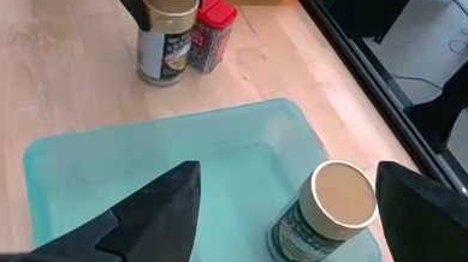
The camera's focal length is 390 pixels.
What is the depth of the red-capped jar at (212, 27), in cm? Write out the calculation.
Actual size ~ 8.8 cm
Endpoints: (198, 70), (221, 0)
Size in the image = sqrt((221 - 198)**2 + (70 - 0)**2) = 74 px
Depth = focal length * actual size / size in the image = 390 * 8.8 / 74 = 46.4 cm
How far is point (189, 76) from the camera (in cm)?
47.9
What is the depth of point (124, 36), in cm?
49.0
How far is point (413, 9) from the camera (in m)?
2.500
